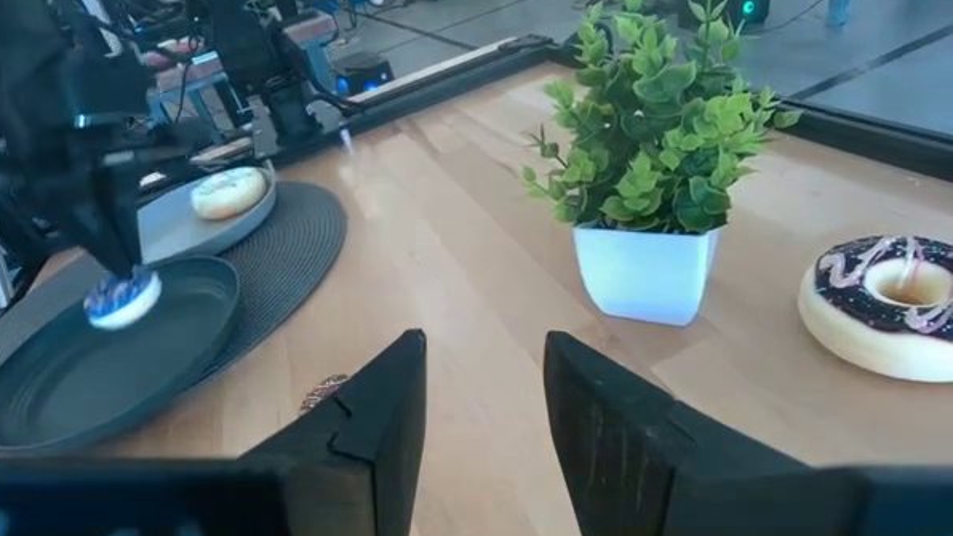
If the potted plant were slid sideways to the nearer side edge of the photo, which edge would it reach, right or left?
right
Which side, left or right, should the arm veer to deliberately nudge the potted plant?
right
